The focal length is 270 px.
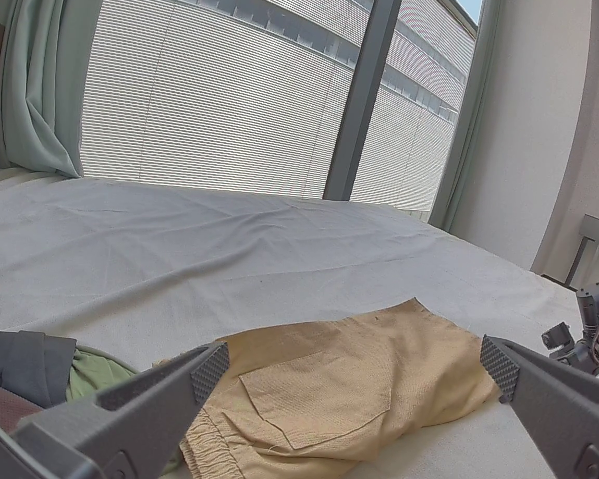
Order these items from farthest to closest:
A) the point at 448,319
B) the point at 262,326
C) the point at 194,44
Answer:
the point at 194,44 > the point at 448,319 > the point at 262,326

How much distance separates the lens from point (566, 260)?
5.522 feet

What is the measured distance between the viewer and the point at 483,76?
158.7 cm

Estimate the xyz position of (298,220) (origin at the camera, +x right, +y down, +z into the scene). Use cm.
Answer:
(-0.3, -6.9, 98.1)

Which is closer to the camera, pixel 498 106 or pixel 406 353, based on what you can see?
pixel 406 353

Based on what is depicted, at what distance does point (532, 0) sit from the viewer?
1.156 metres

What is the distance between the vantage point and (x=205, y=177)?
1.214 meters

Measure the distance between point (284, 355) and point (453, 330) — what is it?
316 mm

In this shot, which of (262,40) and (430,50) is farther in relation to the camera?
(430,50)

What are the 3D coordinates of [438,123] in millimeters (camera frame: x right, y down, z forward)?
(1027, -868, 1736)

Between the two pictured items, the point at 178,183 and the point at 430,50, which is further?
the point at 430,50

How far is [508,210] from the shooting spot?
1.661m

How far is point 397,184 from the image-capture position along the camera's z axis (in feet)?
5.795

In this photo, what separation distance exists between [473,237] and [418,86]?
1.262 m

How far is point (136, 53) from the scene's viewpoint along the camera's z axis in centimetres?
84.4

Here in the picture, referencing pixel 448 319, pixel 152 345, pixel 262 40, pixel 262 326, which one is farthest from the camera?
pixel 262 40

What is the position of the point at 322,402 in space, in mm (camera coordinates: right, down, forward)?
(19, 169, 260)

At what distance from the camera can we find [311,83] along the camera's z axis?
127.1cm

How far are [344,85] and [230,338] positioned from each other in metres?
1.469

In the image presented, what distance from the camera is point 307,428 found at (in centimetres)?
21.8

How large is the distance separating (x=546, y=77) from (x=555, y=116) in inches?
12.95

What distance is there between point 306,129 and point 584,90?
6.801 feet

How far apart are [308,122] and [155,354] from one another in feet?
4.318
